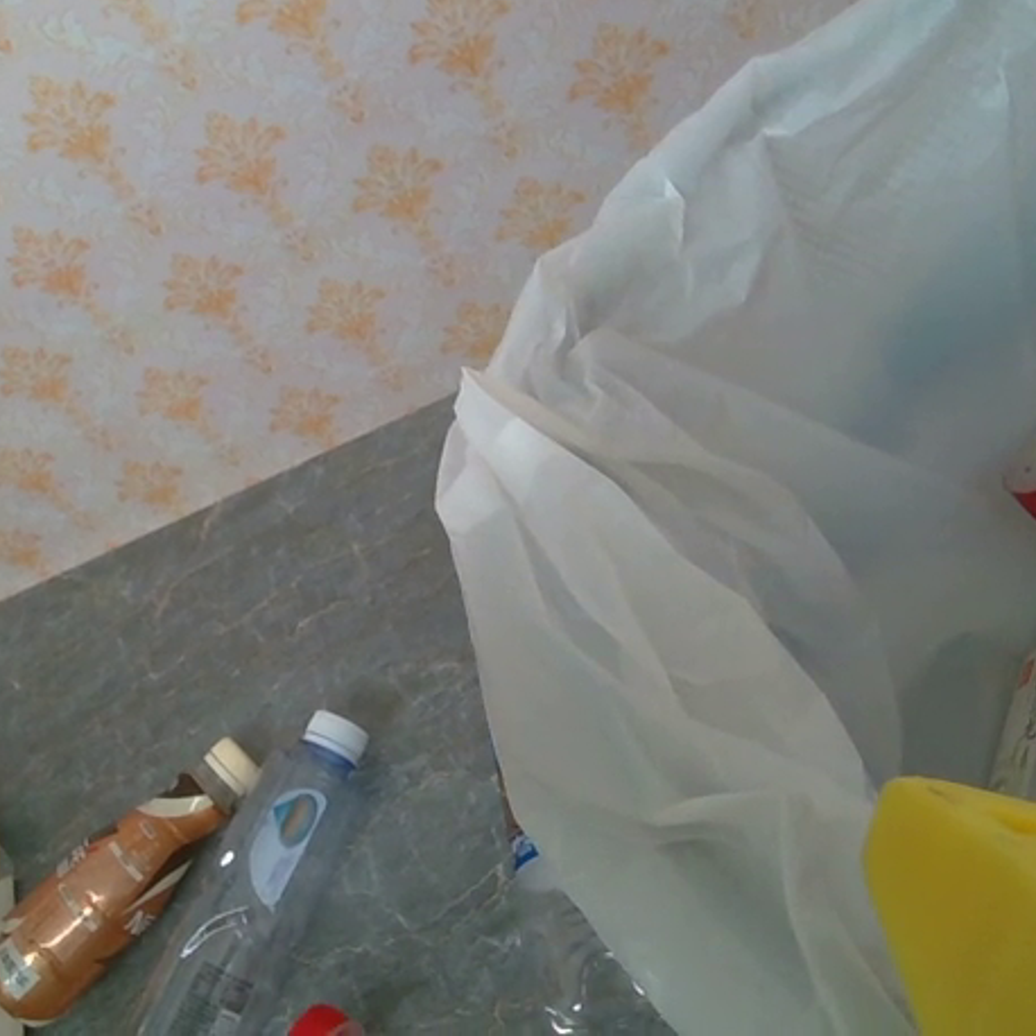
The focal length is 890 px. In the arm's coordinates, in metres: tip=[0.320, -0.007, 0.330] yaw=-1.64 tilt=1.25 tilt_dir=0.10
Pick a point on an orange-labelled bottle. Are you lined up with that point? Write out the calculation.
Orange-labelled bottle: pixel (62, 935)
Spot straight below the gripper: below the picture
Error right in the picture ≈ -0.341 m
Error up in the picture ≈ 0.101 m
Picture right, in the arm's axes = (cos(yaw), sin(yaw)) = (cos(-1.64), sin(-1.64)) = (-0.069, -0.998)
Picture up, in the arm's axes = (-sin(yaw), cos(yaw)) = (0.998, -0.069)
Move = error right * picture right + error up * picture up = -0.341 * (-0.069, -0.998) + 0.101 * (0.998, -0.069) = (0.124, 0.333) m
Goal = tip + move = (0.320, -0.007) + (0.124, 0.333) = (0.444, 0.326) m
Length of the move = sqrt(0.124^2 + 0.333^2) = 0.355 m
Lined up (within 0.02 m)? 0.355 >= 0.02, so no
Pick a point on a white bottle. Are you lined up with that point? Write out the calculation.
White bottle: pixel (218, 978)
Spot straight below the gripper: below the picture
Error right in the picture ≈ -0.243 m
Error up in the picture ≈ 0.071 m
Picture right, in the arm's axes = (cos(yaw), sin(yaw)) = (cos(-1.64), sin(-1.64)) = (-0.069, -0.998)
Picture up, in the arm's axes = (-sin(yaw), cos(yaw)) = (0.998, -0.069)
Move = error right * picture right + error up * picture up = -0.243 * (-0.069, -0.998) + 0.071 * (0.998, -0.069) = (0.088, 0.238) m
Goal = tip + move = (0.320, -0.007) + (0.088, 0.238) = (0.408, 0.231) m
Length of the move = sqrt(0.088^2 + 0.238^2) = 0.254 m
Lined up (within 0.02 m)? 0.254 >= 0.02, so no
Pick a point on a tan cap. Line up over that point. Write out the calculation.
Tan cap: pixel (227, 758)
Spot straight below the gripper: below the picture
Error right in the picture ≈ -0.271 m
Error up in the picture ≈ 0.190 m
Picture right, in the arm's axes = (cos(yaw), sin(yaw)) = (cos(-1.64), sin(-1.64)) = (-0.069, -0.998)
Picture up, in the arm's axes = (-sin(yaw), cos(yaw)) = (0.998, -0.069)
Move = error right * picture right + error up * picture up = -0.271 * (-0.069, -0.998) + 0.190 * (0.998, -0.069) = (0.208, 0.257) m
Goal = tip + move = (0.320, -0.007) + (0.208, 0.257) = (0.528, 0.250) m
Length of the move = sqrt(0.208^2 + 0.257^2) = 0.331 m
Lined up before the move (within 0.02 m)? 0.331 >= 0.02, so no
